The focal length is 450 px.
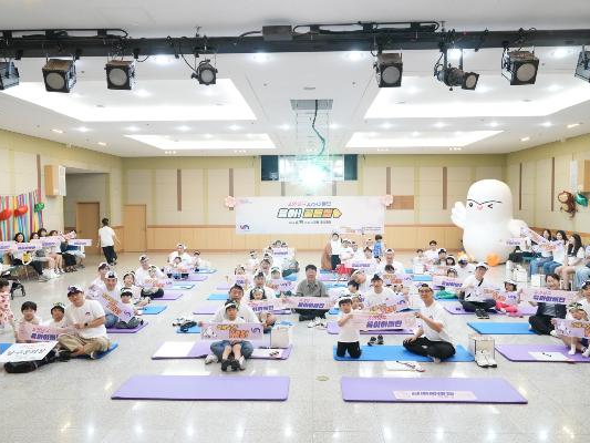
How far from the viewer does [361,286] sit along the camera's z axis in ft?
32.1

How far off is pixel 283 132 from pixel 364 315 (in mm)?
8251

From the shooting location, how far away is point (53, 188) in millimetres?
14681

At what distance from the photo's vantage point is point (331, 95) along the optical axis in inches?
351

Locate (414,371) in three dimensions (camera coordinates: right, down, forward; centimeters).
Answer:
(157, 197, 589)

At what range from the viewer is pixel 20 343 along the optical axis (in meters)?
6.34

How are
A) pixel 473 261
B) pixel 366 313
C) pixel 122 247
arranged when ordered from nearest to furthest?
pixel 366 313
pixel 473 261
pixel 122 247

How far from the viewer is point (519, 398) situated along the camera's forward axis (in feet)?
16.5

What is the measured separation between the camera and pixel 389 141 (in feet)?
58.4

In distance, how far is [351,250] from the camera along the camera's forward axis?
43.6ft

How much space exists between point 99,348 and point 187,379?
1730 millimetres

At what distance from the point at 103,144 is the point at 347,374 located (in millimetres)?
13339

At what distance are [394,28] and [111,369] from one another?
5.82 m

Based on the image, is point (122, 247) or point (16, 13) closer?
point (16, 13)

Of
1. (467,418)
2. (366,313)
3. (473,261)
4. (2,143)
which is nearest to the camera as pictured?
(467,418)

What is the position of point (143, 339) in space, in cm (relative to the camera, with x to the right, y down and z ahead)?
(-252, 196, 745)

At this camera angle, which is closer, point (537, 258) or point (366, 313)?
point (366, 313)

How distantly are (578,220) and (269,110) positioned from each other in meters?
10.7

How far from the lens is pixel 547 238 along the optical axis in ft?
43.4

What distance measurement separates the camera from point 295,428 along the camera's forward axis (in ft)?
14.6

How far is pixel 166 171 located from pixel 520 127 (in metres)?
14.3

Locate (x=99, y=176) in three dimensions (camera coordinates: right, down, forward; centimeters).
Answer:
(-832, -190, 1900)

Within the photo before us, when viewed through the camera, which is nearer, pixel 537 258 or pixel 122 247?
pixel 537 258
